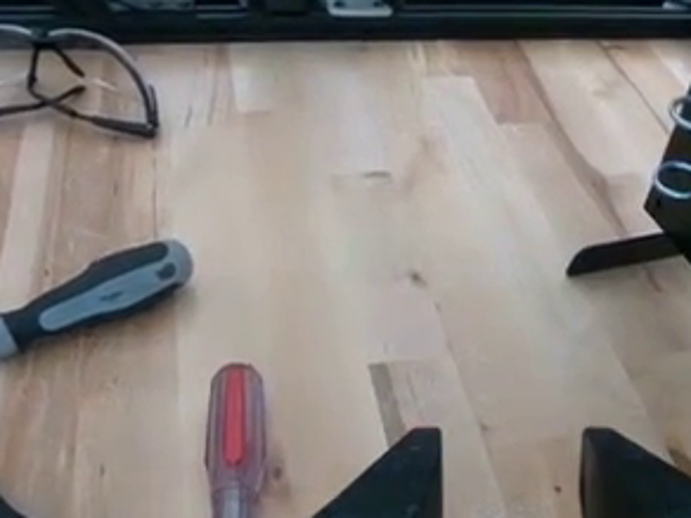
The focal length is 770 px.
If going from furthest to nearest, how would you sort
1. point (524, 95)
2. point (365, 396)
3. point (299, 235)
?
point (524, 95), point (299, 235), point (365, 396)

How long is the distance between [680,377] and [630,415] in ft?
0.14

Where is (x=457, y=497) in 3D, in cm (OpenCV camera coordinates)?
(4.9, 10.4, 32.3)

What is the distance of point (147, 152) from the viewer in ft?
1.63

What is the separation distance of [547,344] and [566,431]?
5.5 cm

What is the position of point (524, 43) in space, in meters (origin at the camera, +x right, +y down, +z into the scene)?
(0.149, -0.177, 0.632)

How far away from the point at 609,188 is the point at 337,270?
197 millimetres

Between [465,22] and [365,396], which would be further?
[465,22]

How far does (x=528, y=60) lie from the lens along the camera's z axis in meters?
0.61

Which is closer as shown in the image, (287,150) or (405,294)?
(405,294)

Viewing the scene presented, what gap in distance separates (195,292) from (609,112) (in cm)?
33.7

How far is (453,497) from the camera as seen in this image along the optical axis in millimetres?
323

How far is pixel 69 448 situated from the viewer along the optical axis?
339 millimetres

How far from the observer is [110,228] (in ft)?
1.46

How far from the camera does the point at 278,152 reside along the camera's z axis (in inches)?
19.79

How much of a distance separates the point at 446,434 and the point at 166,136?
27.7 centimetres

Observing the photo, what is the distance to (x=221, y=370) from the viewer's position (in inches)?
13.67

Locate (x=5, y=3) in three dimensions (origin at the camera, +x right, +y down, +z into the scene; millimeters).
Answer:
(-239, -180, 592)

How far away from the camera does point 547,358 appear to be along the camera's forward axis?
38.4 centimetres

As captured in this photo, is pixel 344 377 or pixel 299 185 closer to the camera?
pixel 344 377

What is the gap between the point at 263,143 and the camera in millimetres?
510

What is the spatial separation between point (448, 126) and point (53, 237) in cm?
26.2

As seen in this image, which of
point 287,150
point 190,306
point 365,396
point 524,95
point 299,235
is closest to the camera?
point 365,396
